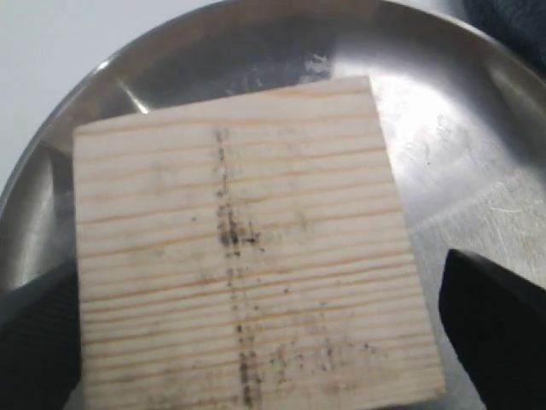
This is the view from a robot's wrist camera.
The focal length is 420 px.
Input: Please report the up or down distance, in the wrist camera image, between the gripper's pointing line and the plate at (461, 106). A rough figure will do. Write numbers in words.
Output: Up: thirty-nine millimetres
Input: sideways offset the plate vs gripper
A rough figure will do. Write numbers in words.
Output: Right: eighty-four millimetres
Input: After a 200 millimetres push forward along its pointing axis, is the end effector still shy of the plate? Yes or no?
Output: No
